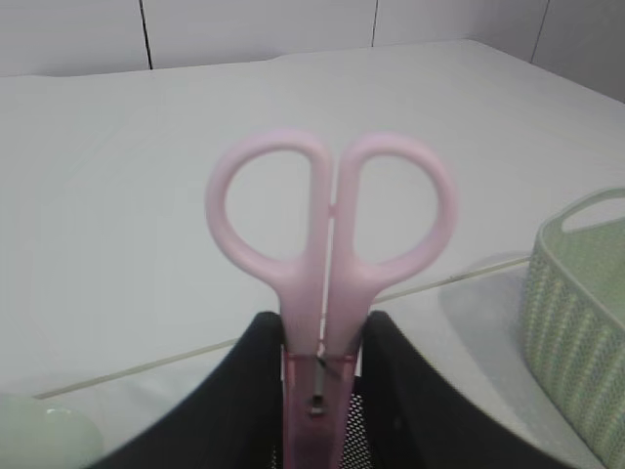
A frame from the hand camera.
d(the spot at pixel [149, 22], the spot at pixel [584, 82]) (millimeters):
976
the spot at pixel [148, 411] / the spot at pixel [255, 447] distance (millimeters):
225
closer to viewer the spot at pixel [207, 244] vs the spot at pixel [255, 447]:
spot at pixel [255, 447]
real distance the spot at pixel [144, 131] to the spot at pixel [379, 387] (millimeters):
537
